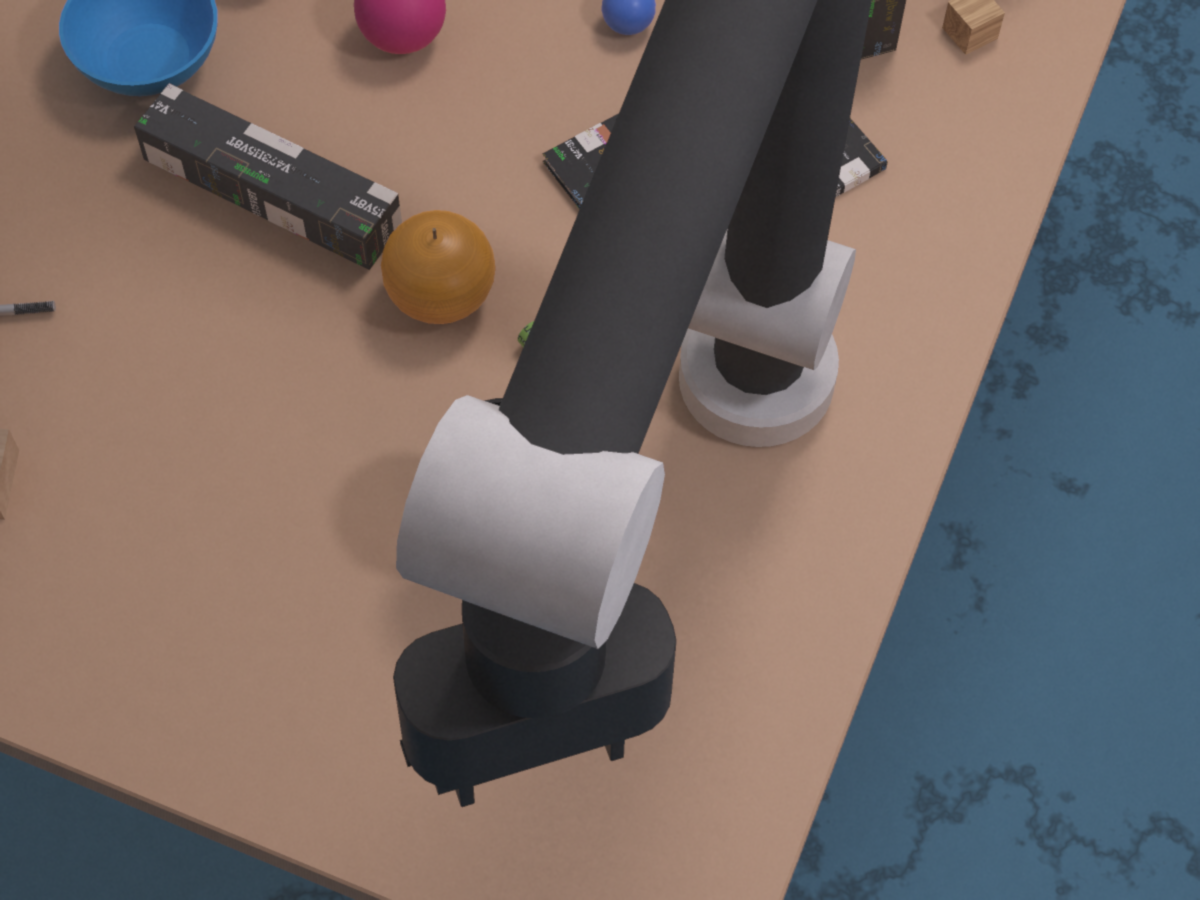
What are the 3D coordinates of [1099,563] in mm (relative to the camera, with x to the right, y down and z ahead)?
(497, 113, 2146)

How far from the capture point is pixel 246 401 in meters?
1.445

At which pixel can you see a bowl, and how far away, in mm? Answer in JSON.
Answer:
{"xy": [138, 41], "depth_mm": 1582}

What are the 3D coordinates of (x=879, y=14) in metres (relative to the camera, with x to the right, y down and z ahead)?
(0.200, -0.311, 1.542)

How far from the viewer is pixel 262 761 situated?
1.326m

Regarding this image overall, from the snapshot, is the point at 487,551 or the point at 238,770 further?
the point at 238,770

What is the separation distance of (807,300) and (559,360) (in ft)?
1.531

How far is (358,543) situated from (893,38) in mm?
546

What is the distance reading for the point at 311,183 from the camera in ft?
4.853

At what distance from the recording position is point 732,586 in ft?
4.539

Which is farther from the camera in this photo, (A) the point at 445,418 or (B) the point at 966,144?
(B) the point at 966,144

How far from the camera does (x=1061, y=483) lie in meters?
2.188

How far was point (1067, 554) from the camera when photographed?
7.055ft

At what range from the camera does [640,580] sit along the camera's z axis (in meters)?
1.385

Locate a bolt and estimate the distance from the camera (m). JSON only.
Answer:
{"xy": [27, 308], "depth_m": 1.468}

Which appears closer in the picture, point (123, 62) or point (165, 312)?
point (165, 312)

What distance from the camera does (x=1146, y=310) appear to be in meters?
2.286

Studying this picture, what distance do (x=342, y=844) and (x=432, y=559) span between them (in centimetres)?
49.0

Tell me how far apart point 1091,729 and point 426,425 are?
903 millimetres
